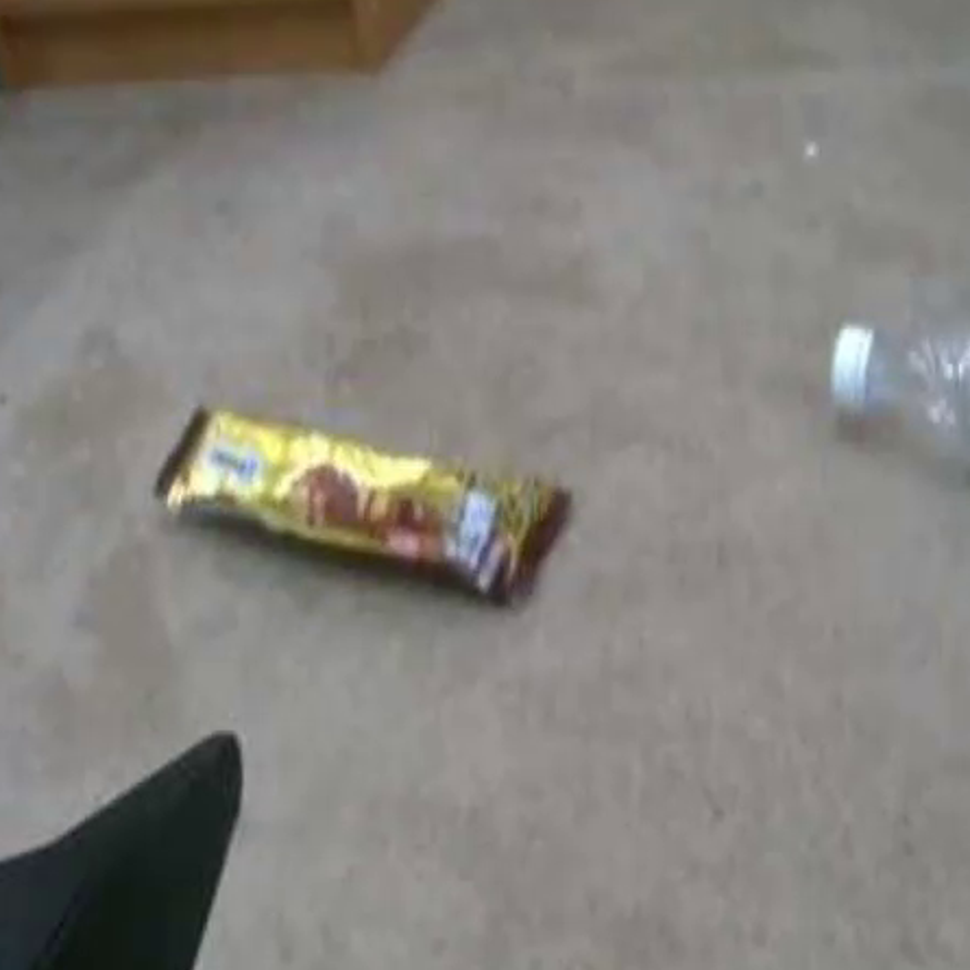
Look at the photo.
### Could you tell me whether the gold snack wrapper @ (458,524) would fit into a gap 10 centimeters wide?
yep

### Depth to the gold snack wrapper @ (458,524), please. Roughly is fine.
0.50 meters

